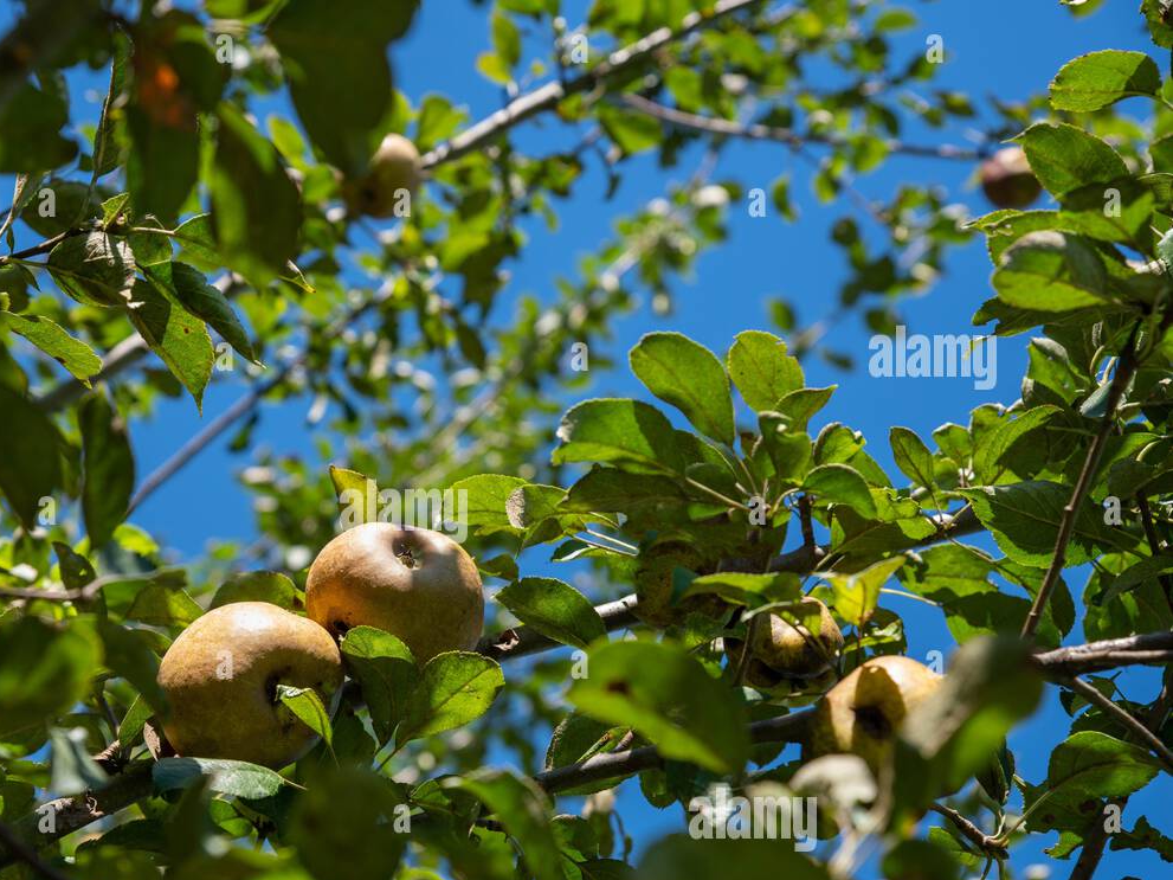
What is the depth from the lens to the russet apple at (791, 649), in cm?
171.6
